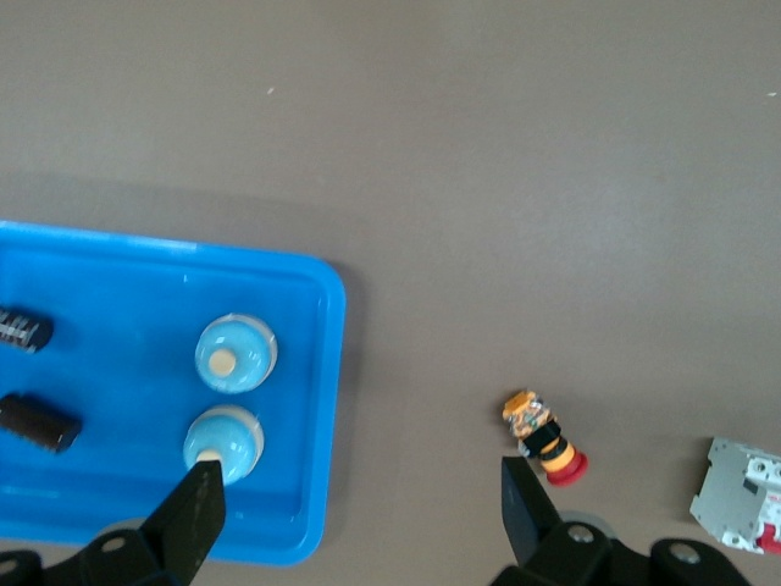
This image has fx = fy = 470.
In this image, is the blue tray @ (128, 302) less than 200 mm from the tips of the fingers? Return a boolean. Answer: false
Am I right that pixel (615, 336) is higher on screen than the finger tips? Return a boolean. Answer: true
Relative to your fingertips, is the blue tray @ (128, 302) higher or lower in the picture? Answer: higher
